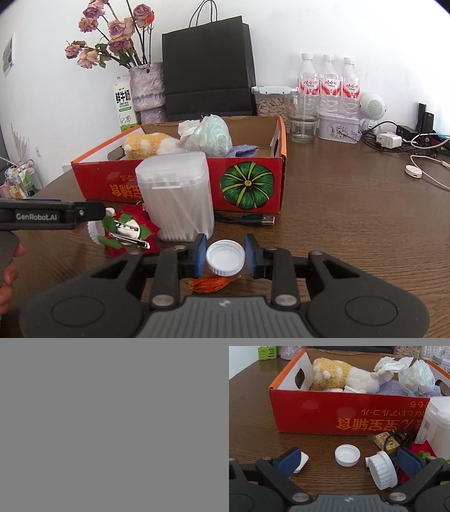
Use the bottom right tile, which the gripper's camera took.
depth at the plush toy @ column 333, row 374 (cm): 28.3
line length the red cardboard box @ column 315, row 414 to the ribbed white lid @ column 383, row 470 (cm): 11.1
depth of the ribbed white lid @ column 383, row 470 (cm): 14.6
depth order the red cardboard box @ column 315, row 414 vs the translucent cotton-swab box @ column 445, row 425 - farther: red cardboard box
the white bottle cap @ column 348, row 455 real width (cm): 3.0
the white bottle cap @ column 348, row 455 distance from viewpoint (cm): 19.5
